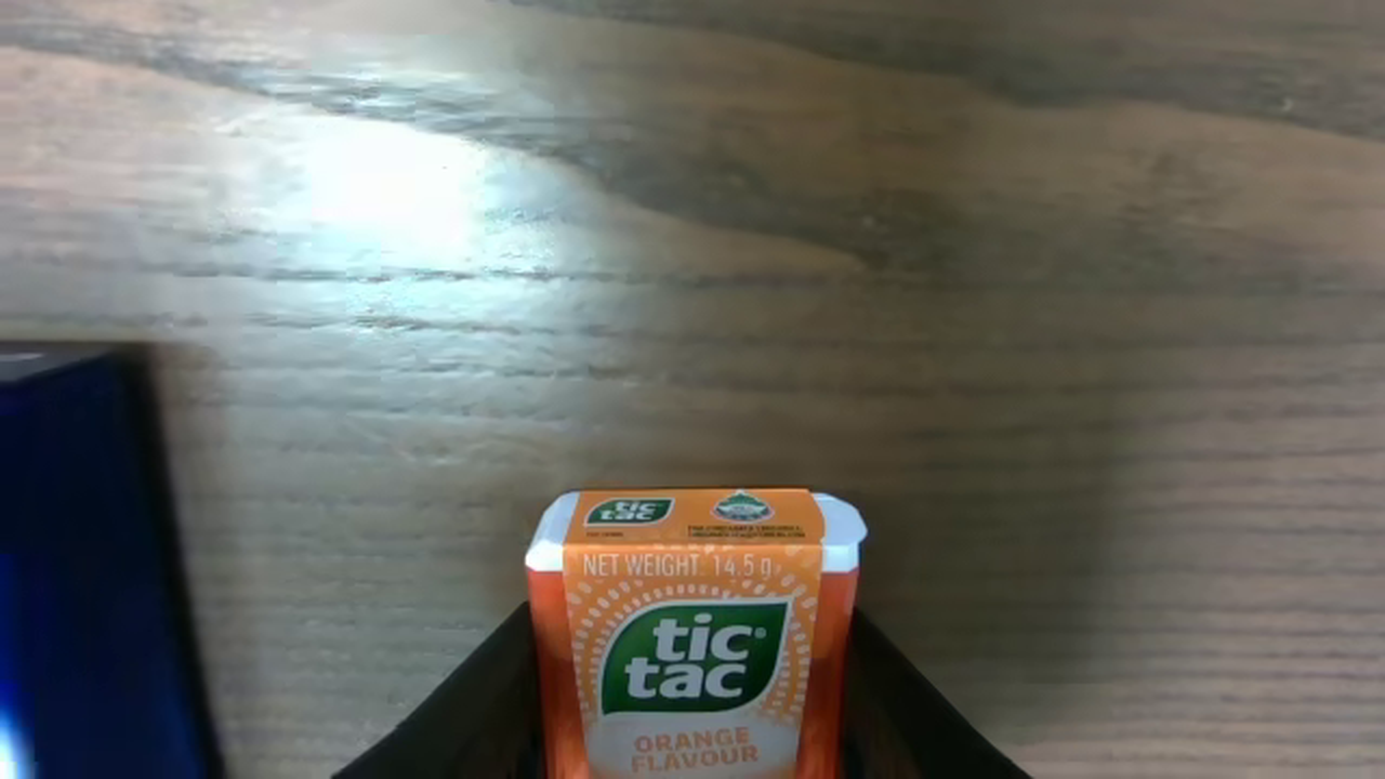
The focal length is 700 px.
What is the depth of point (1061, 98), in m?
0.081
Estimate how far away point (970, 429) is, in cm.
9.2
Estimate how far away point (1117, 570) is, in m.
0.100
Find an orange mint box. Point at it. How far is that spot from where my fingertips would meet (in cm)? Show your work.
Where the fingertips would meet: pixel (678, 651), depth: about 9.6 cm
Orange mint box: pixel (689, 581), depth: about 7.2 cm
Forward = object depth - fingertip depth = 7.2 - 9.6 = -2.4 cm
Right of the fingertips: about 0.1 cm
Down from the fingertips: about -1.6 cm
Distance = sqrt(forward^2 + right^2 + down^2) = sqrt((-2.4)^2 + 0.1^2 + (-1.6)^2) = 2.9 cm
